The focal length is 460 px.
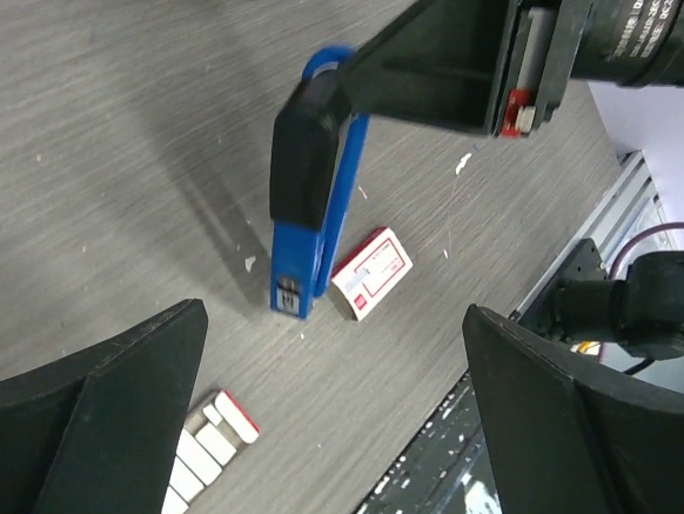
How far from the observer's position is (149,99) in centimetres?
27.7

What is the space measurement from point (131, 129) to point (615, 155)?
1.945 ft

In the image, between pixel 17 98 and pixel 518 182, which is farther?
pixel 518 182

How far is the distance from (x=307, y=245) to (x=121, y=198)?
0.393 feet

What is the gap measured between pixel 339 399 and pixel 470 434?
146 millimetres

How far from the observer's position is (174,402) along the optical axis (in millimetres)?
121

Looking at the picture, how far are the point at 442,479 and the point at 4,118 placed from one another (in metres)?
0.393

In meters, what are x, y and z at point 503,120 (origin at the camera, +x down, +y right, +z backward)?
(-0.057, 0.067, -0.191)

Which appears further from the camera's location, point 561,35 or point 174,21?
point 174,21

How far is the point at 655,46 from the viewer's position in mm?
174

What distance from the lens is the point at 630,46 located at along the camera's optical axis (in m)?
0.175

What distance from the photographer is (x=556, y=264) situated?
504 millimetres

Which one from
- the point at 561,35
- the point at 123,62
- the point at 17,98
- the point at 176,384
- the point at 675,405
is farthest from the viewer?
the point at 123,62

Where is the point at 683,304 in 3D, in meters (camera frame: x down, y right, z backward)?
(0.038, 0.274, -0.367)

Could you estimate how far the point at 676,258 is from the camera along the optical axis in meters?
0.387

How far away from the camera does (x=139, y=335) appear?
108mm

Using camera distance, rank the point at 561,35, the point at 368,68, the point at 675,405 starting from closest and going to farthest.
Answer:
the point at 675,405 → the point at 561,35 → the point at 368,68

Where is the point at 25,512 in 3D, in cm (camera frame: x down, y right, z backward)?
(3.8, -4.7, -6.8)

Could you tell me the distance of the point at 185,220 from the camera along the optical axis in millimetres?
283

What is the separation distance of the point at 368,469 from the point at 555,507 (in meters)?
0.280

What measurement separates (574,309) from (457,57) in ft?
1.146

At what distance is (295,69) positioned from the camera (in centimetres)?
33.8

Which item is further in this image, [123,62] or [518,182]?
[518,182]
